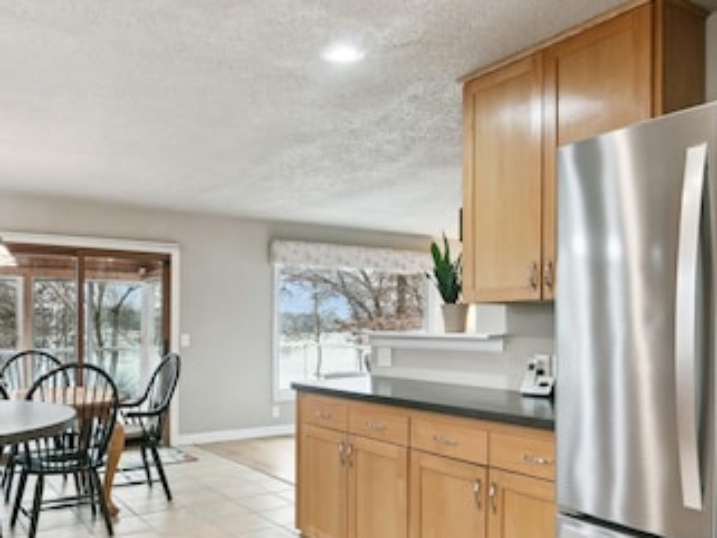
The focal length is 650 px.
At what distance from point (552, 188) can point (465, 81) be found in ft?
2.51

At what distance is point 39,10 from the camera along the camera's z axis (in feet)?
7.51

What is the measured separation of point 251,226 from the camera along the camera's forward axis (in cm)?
683

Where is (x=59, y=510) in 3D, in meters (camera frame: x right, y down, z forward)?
(-1.92, 1.55, 3.85)

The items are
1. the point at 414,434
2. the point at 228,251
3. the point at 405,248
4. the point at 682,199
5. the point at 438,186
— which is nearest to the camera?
the point at 682,199

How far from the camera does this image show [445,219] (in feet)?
23.8

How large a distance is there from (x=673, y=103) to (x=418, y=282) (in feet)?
19.5

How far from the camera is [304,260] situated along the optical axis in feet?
23.3

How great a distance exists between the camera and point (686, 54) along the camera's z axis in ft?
8.38

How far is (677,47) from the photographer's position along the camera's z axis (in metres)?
2.51

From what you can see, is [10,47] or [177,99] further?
[177,99]

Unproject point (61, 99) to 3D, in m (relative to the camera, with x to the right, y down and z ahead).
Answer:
(-1.52, -0.86, 3.18)

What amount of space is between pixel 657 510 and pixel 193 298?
207 inches

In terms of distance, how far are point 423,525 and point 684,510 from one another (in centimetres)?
126

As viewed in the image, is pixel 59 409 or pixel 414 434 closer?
pixel 59 409

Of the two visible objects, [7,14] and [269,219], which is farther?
[269,219]

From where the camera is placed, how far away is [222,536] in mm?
3549

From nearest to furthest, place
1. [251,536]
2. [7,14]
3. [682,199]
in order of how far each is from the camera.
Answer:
[682,199] < [7,14] < [251,536]

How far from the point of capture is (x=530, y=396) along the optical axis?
2919 millimetres

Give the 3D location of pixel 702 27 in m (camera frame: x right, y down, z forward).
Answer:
(1.26, -0.89, 2.64)

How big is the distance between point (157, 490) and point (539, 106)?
3.61m

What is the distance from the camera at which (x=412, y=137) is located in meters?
4.11

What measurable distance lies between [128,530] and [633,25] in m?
3.51
